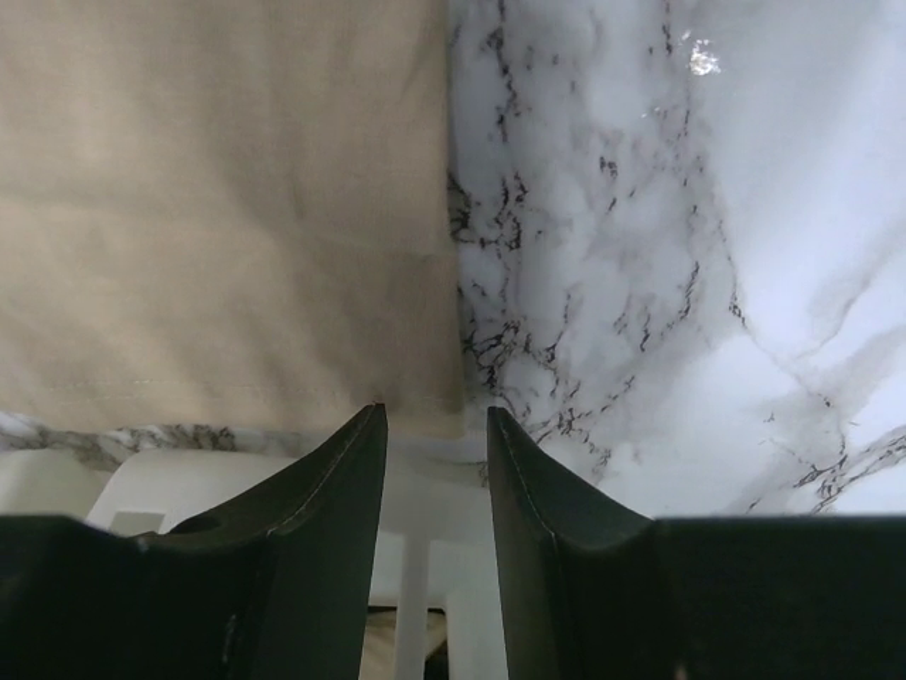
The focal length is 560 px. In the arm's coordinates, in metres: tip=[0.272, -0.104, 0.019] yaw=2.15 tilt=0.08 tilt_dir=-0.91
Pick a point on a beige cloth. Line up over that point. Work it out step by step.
Beige cloth: pixel (228, 254)
Going straight down, the gripper lands at: (434, 403)
Offset right in the picture ≈ -0.041 m
Offset up in the picture ≈ 0.050 m
Picture right, in the arm's axes = (cos(yaw), sin(yaw)) = (cos(2.15), sin(2.15)) = (-0.547, 0.837)
Picture up, in the arm's axes = (-sin(yaw), cos(yaw)) = (-0.837, -0.547)
Move = offset right * picture right + offset up * picture up = -0.041 * (-0.547, 0.837) + 0.050 * (-0.837, -0.547) = (-0.019, -0.062) m
New position = tip + move = (0.272, -0.104) + (-0.019, -0.062) = (0.253, -0.166) m
Length of the move = sqrt((-0.019)^2 + (-0.062)^2) = 0.065 m
Lined up already (within 0.02 m)? 0.065 >= 0.02, so no
